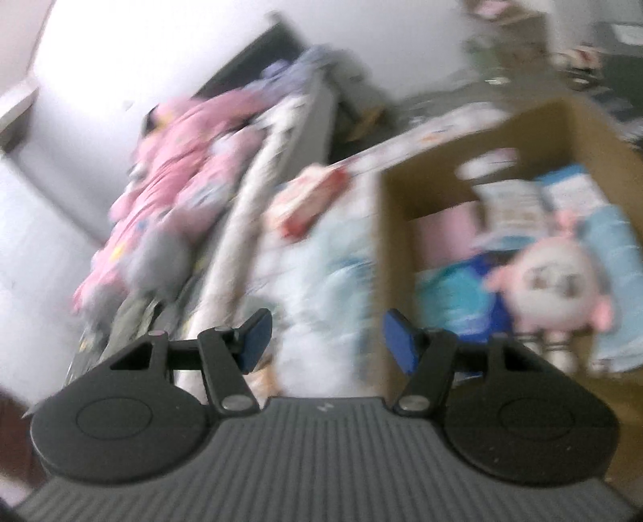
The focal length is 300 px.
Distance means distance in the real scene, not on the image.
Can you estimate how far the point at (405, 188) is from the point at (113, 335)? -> 35.2 inches.
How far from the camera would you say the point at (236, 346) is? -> 3.7 inches.
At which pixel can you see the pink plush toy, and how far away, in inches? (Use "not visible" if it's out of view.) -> (556, 281), 7.8 inches
